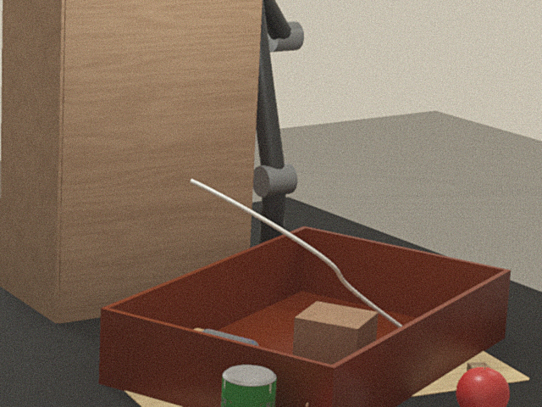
1. How much distance separates the camera from pixel (x=242, y=34)? Answer in a sentence.
Along the camera's viewing axis, pixel (x=242, y=34) is 2.94 meters out.
2. Let me know the depth of the box at (x=333, y=331). Answer in a sentence.
The z-distance from the camera to the box at (x=333, y=331) is 2.66 meters.
3. distance the box at (x=333, y=331) and pixel (x=9, y=246)
Answer in a sentence.
Between the box at (x=333, y=331) and pixel (x=9, y=246), the distance is 0.66 meters.
4. How far is pixel (x=124, y=110) from me, looking through this camera? Answer in a sentence.
The z-distance from the camera to pixel (x=124, y=110) is 2.85 meters.
5. Seen from the camera, which is farther off, pixel (x=540, y=287) or pixel (x=228, y=242)? Answer in a sentence.
As for pixel (x=540, y=287) and pixel (x=228, y=242), the farther away is pixel (x=540, y=287).
6. What is the true 3D distance from pixel (x=228, y=242) to pixel (x=540, y=287)? Answer in a sentence.
Pixel (x=228, y=242) and pixel (x=540, y=287) are 3.23 meters apart.
7. Which is the more faraway one, pixel (x=254, y=225) or pixel (x=9, y=246)? Answer in a sentence.
Out of pixel (x=254, y=225) and pixel (x=9, y=246), the one further from the camera is pixel (x=254, y=225).
8. Quick one: depth of pixel (x=444, y=265)? Answer in a sentence.
The camera sees pixel (x=444, y=265) at a depth of 2.94 meters.
